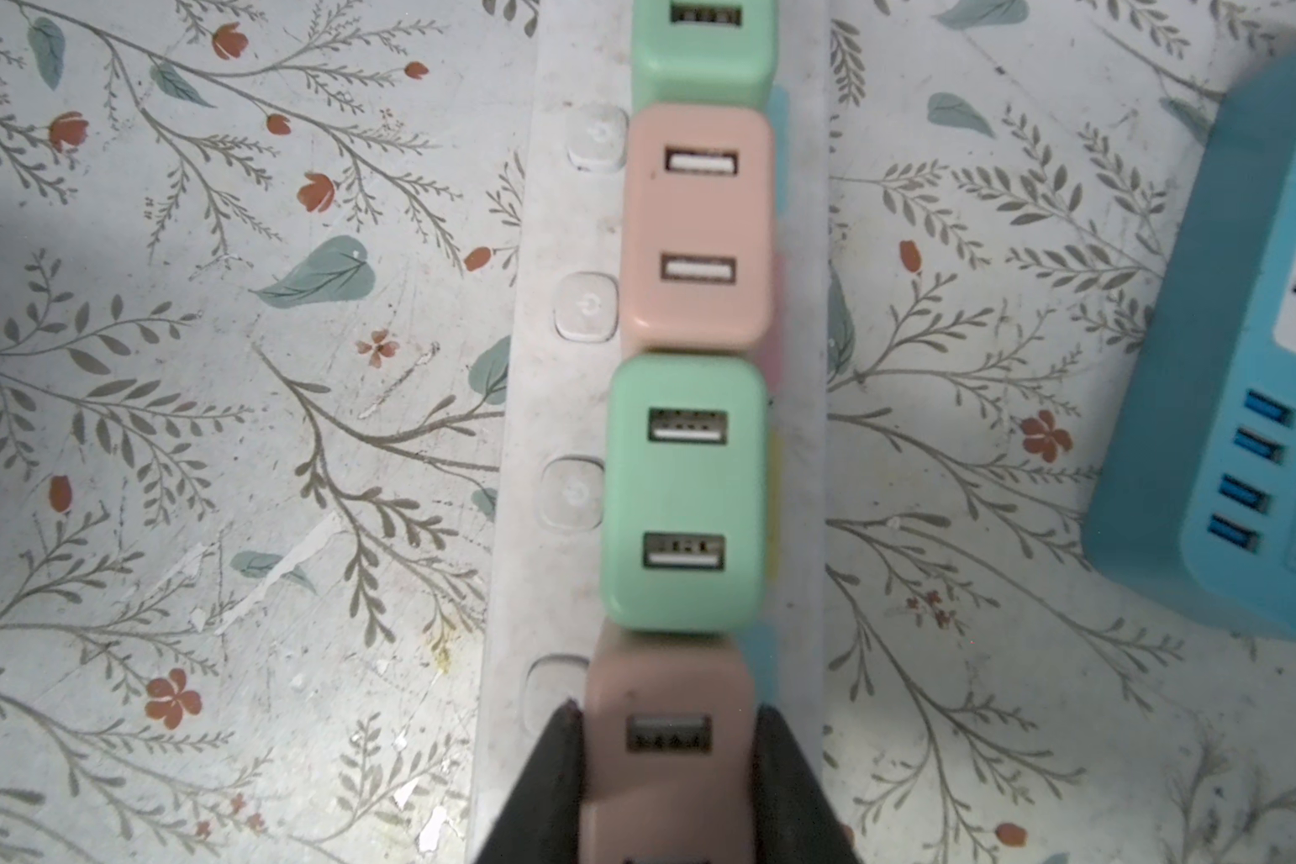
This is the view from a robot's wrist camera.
### How wide is the teal socket block at (685, 447), so I know how far to open the claw?
I'd estimate 0.025 metres.

### Which one is deeper in the image, the white power strip at (545, 612) or the teal socket block at (685, 447)?
The white power strip is the more distant one.

